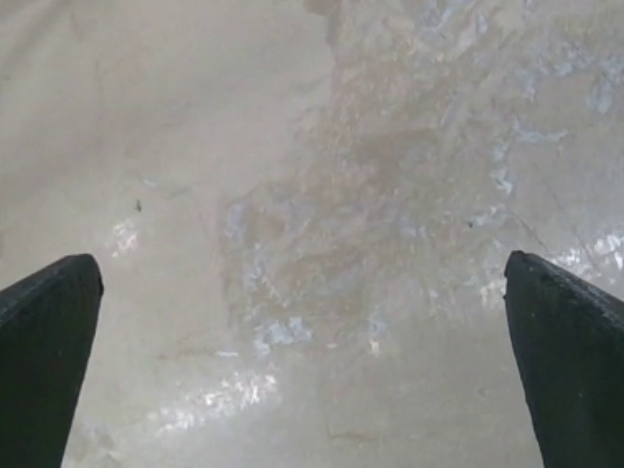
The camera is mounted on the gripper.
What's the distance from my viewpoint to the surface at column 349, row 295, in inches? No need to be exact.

12 in.

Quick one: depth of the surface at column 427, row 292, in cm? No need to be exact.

30 cm.

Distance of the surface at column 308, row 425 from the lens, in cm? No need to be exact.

32 cm.

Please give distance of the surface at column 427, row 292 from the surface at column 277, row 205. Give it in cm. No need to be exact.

8 cm.

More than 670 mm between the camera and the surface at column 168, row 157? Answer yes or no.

No.

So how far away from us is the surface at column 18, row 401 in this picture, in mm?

110 mm.

